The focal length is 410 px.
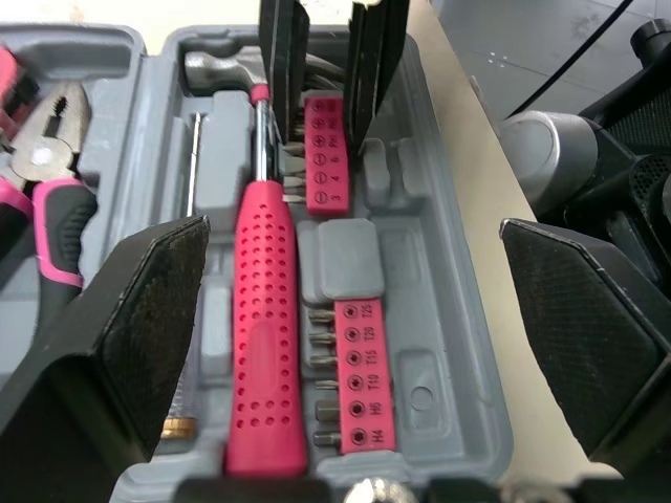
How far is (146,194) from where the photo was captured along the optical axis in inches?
5.70

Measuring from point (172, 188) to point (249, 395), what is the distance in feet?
0.264

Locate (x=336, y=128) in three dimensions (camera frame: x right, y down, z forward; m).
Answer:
(0.000, -0.049, 0.165)

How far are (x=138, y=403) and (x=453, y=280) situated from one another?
4.16 inches

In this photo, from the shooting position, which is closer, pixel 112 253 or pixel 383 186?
pixel 112 253

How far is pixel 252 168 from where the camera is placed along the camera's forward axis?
16.1cm

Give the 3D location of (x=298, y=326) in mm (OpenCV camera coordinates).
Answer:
(-13, 25, 137)

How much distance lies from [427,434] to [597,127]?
35.2cm

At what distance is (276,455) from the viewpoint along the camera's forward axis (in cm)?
11.1

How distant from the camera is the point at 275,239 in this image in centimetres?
14.1

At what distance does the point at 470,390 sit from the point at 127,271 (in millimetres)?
105

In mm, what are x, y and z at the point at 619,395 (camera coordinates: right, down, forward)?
(43, 22, 61)

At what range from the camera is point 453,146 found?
0.197 m

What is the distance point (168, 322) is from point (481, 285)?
119 millimetres

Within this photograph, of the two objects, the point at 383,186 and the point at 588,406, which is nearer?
the point at 588,406

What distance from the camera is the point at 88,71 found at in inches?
7.56

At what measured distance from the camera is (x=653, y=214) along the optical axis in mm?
271

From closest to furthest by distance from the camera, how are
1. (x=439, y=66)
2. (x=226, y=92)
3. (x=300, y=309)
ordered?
(x=300, y=309), (x=226, y=92), (x=439, y=66)

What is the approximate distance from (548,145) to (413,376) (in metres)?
0.304

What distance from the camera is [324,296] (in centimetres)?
13.4

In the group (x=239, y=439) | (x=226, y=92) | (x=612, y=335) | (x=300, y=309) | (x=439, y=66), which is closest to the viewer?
(x=612, y=335)

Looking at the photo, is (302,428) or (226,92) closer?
(302,428)

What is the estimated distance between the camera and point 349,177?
0.163 metres
